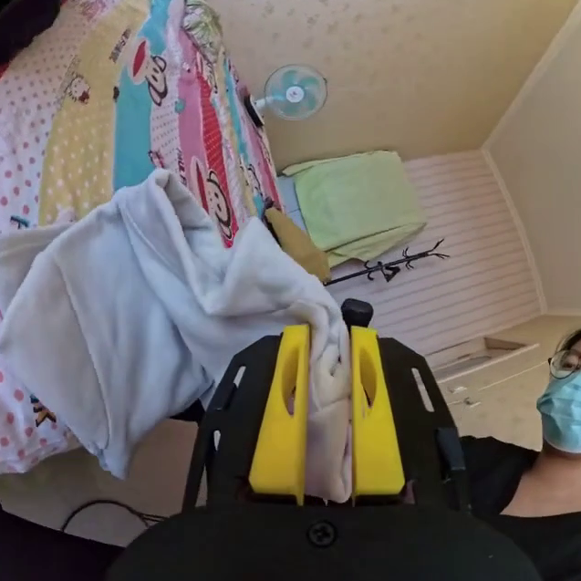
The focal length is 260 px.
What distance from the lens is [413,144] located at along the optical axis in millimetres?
2048

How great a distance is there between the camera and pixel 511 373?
43.48 inches

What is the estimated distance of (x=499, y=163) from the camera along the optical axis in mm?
1979

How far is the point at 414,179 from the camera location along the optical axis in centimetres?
225.4

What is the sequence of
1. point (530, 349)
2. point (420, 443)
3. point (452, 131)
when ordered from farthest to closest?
point (452, 131) → point (530, 349) → point (420, 443)

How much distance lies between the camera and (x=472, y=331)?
2.07m

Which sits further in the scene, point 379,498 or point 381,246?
point 381,246

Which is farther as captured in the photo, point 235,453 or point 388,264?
point 388,264

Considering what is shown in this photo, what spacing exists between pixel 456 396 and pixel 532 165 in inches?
85.98

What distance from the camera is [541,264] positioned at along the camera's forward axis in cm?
179.0

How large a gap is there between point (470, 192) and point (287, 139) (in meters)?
1.83

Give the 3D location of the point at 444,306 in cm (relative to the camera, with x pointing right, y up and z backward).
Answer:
(143.4, -10.8, -213.8)

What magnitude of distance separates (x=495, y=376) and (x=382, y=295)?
1244 mm

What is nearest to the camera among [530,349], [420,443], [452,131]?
[420,443]

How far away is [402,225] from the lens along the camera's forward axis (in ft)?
6.44

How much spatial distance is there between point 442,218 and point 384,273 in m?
0.84

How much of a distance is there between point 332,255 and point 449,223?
121.2 centimetres

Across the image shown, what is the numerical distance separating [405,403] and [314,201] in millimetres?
2144

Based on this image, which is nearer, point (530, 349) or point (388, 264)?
point (530, 349)

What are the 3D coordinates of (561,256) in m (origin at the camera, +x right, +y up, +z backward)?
(2.363, 0.439, -1.481)

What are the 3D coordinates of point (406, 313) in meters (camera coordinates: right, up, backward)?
(1.065, -0.191, -2.221)

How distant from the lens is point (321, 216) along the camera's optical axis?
2.05 m

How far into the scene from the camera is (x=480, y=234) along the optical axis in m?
2.08
